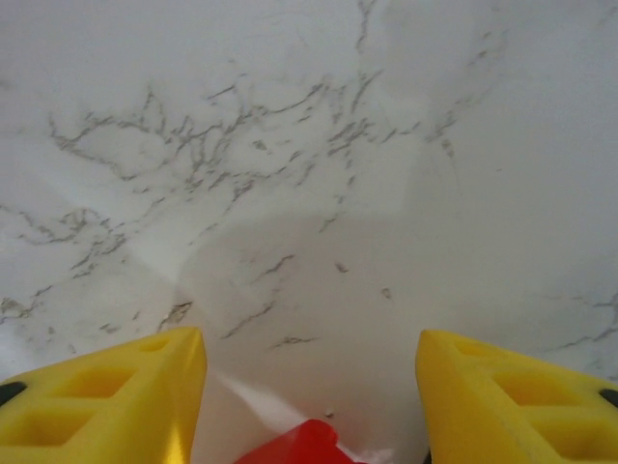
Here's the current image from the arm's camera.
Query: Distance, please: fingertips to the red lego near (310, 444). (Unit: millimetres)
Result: Around 23 millimetres to the red lego near (310, 444).
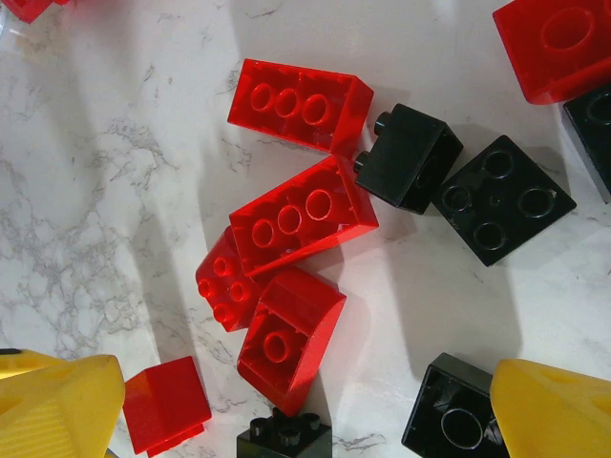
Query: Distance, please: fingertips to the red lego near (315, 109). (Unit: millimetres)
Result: Around 113 millimetres to the red lego near (315, 109).
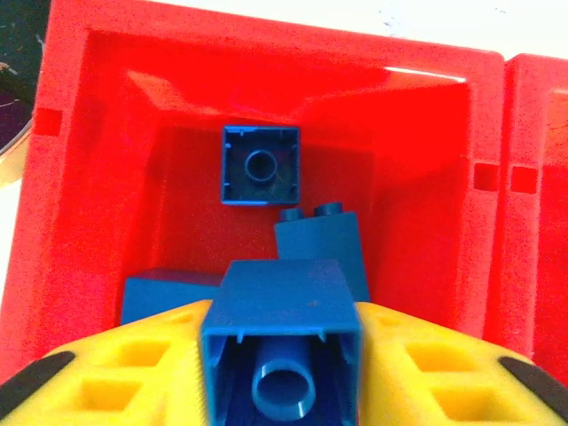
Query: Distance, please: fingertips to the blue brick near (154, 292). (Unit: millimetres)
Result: Around 58 millimetres to the blue brick near (154, 292).
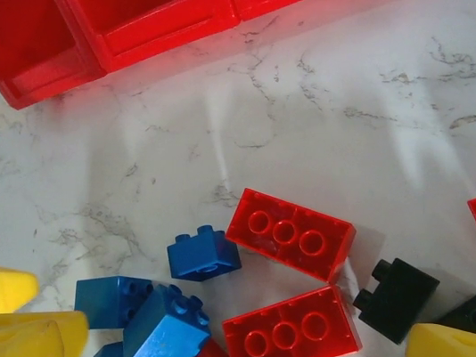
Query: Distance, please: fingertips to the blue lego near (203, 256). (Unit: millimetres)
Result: Around 103 millimetres to the blue lego near (203, 256).
